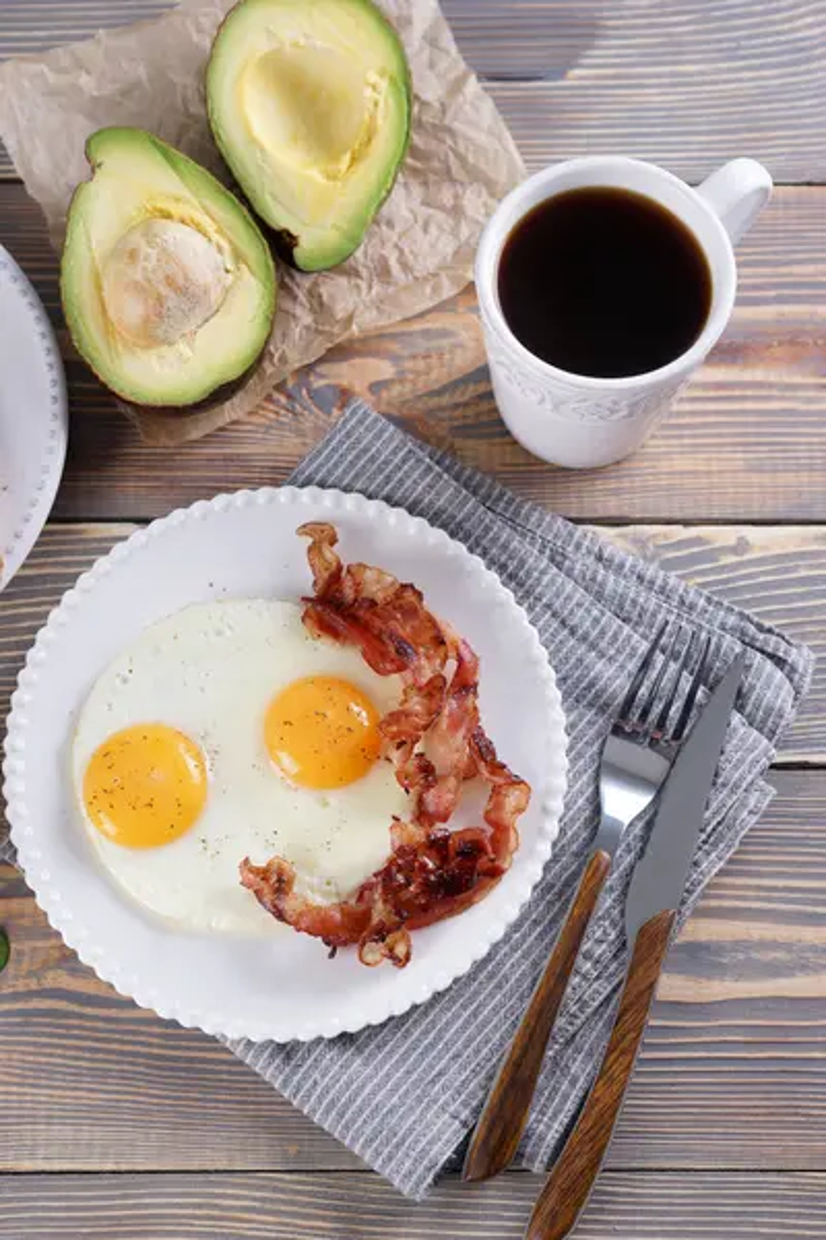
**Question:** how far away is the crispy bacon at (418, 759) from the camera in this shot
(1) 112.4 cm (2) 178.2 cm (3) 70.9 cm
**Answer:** (3)

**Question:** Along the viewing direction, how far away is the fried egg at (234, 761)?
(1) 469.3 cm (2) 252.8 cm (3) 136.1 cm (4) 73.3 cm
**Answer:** (4)

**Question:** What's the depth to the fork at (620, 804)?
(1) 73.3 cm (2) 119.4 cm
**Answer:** (1)

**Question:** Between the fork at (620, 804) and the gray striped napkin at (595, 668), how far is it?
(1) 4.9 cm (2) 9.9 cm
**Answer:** (1)

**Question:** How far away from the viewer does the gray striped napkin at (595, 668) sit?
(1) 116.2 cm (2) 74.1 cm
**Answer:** (2)

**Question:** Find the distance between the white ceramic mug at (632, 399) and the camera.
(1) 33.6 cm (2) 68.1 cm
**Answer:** (2)

